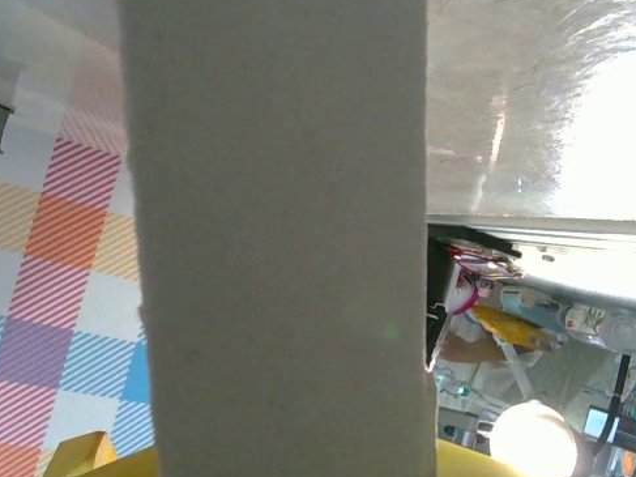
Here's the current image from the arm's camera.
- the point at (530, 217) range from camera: 309 millimeters
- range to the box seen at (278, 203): 49 millimeters
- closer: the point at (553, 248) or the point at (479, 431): the point at (553, 248)
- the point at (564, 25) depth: 104 millimeters
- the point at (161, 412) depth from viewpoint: 51 millimeters
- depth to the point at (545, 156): 187 millimeters
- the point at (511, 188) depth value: 251 millimeters
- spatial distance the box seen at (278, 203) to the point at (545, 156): 164 millimeters
